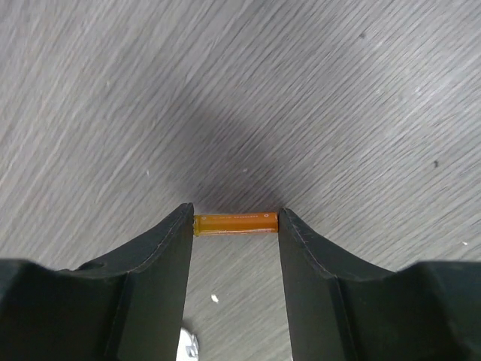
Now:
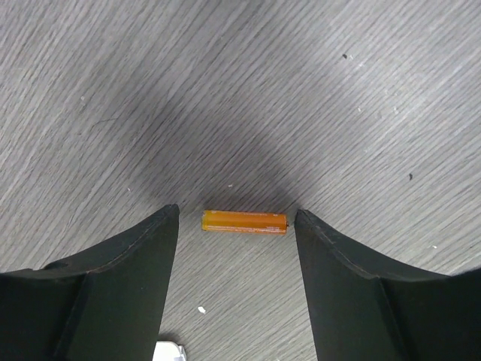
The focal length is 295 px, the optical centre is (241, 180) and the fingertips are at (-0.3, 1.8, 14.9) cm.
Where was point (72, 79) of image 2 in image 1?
[99, 65]
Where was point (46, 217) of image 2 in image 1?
[72, 198]
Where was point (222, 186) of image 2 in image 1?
[237, 170]
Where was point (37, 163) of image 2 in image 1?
[66, 146]
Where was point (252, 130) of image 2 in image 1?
[267, 114]
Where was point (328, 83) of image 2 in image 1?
[344, 64]
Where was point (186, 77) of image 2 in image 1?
[204, 61]
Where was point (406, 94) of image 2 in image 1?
[429, 74]
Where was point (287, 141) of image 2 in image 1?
[302, 125]
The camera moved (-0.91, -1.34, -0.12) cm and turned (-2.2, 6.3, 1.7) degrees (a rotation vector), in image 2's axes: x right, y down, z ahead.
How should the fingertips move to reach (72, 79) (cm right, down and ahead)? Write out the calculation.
In image 1: (99, 65)
Lens distortion: small
With the camera's turn undone = (99, 65) rotated by (2.2, -6.3, -1.7) degrees = (50, 49)
Parallax in y = 49 - 79 = -30 px
Pixels from centre = 49 - 180 = -131 px
Depth = (focal length · move down - pixels from centre · move ahead) / parallax = (295 · (-1.34) - (-131) · (-0.12)) / (-30) = (-395.3 - 15.72) / (-30) = -411.02 / (-30) = 13.7 cm
Right of the camera = (x - centre x) · depth / focal length = (72 - 241) · 13.7 / 295 = -7.8 cm
Down from the camera = (y - centre y) · depth / focal length = (79 - 180) · 13.7 / 295 = -4.7 cm
From the fingertips = (right, down, depth) - fingertips = (-7.8, -4.7, 13.7) - (-0.3, 1.8, 14.9) = (-7.5, -6.5, -1.2) cm
Between the fingers? no
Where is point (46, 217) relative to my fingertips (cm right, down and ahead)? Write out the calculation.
In image 1: (72, 198)
Lens distortion: small
With the camera's turn undone = (72, 198) rotated by (2.2, -6.3, -1.7) degrees = (27, 193)
Parallax in y = 193 - 217 = -24 px
Pixels from centre = 193 - 180 = 13 px
Depth = (focal length · move down - pixels from centre · move ahead) / parallax = (295 · (-1.34) - 13 · (-0.12)) / (-24) = (-395.3 - (-1.56)) / (-24) = -393.74 / (-24) = 16.4 cm
Right of the camera ≈ -11.0 cm
Down from the camera ≈ 2.1 cm
From the fingertips = (right, down, depth) - fingertips = (-11.0, 2.1, 16.4) - (-0.3, 1.8, 14.9) = (-10.7, 0.3, 1.5) cm
Between the fingers? no
